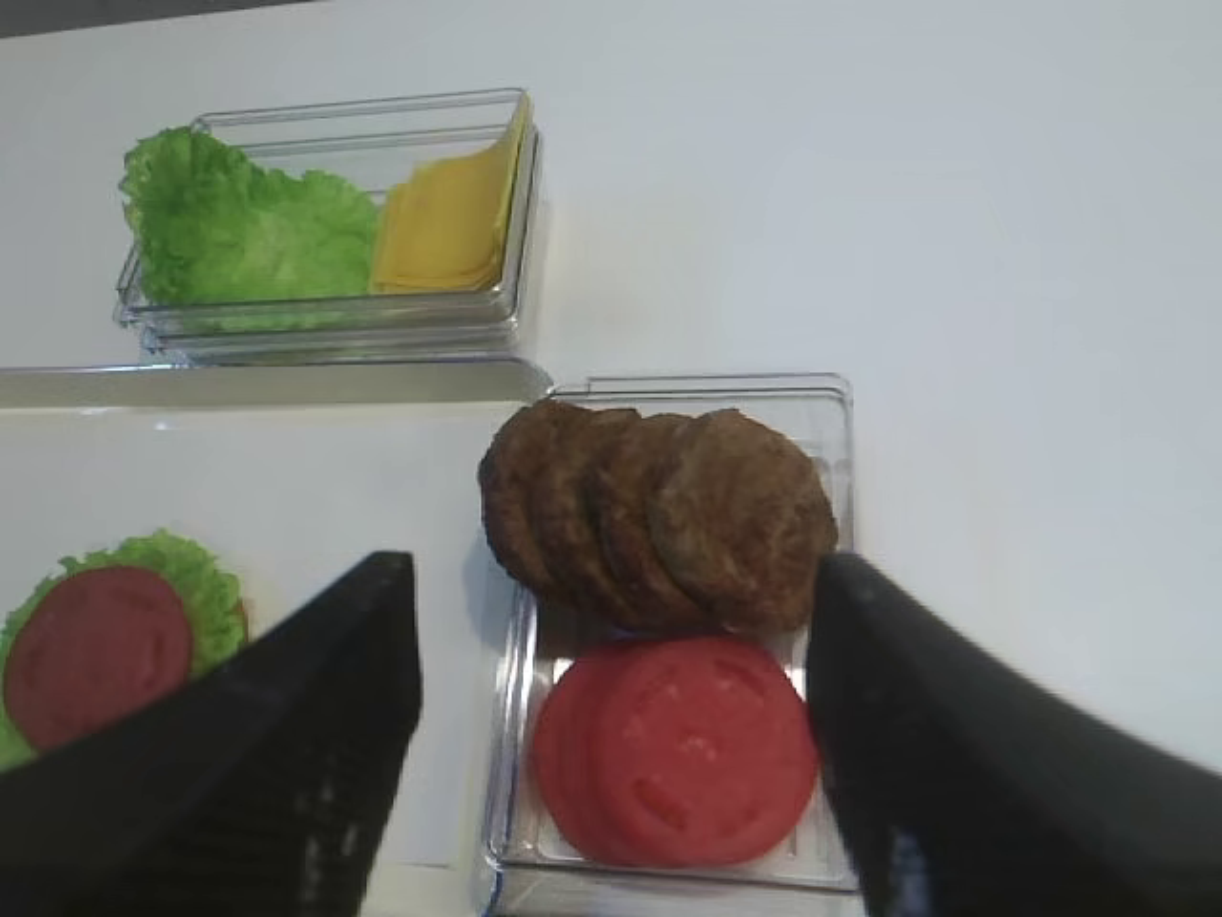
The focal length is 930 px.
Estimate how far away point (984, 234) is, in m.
0.476
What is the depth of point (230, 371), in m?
0.476
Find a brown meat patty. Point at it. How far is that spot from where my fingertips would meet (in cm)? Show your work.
Where the fingertips would meet: at (612, 620), depth ≈ 12.2 cm
Brown meat patty: at (524, 447), depth ≈ 37.1 cm
Ahead = object depth − fingertip depth = 37.1 − 12.2 = 24.9 cm
Right of the fingertips ≈ -3.6 cm
Down from the fingertips ≈ -1.8 cm
Total distance = √(ahead² + right² + down²) = √(24.9² + (-3.6)² + (-1.8)²) = 25.2 cm
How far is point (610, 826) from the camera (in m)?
0.340
